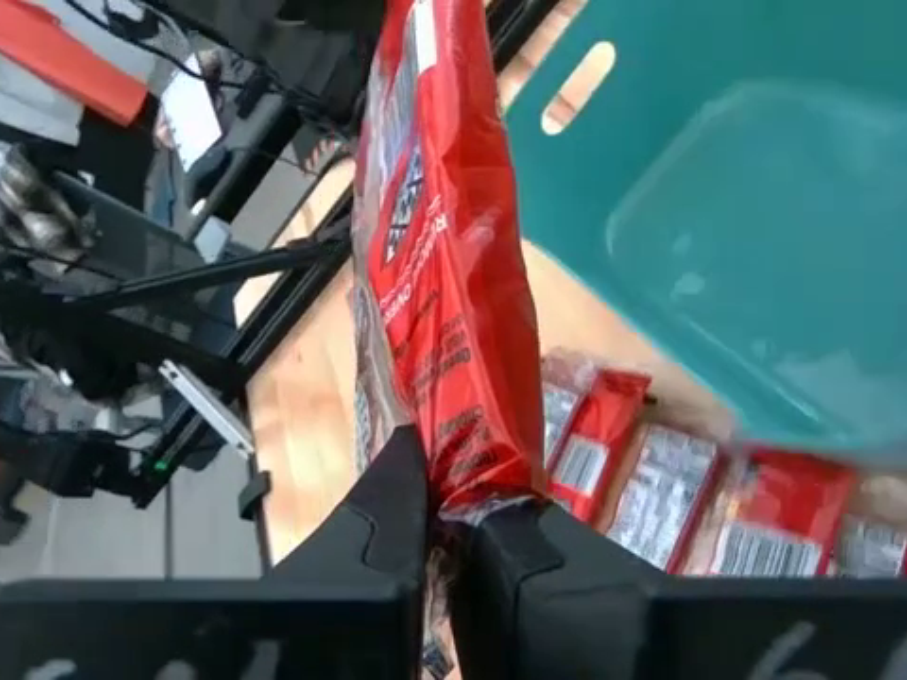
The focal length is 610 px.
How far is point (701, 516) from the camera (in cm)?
29.0
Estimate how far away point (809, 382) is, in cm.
30.0
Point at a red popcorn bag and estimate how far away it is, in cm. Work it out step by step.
Pixel: (599, 433)
Endpoints: (568, 427), (625, 452)
Span in the image = √((625 - 568)² + (452 - 427)²) = 62 px
Real span ≈ 3.5 cm
Distance from the camera = focal length · real span / span in the image = 610 · 3.5 / 62 = 34.4 cm
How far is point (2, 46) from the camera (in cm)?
415.5
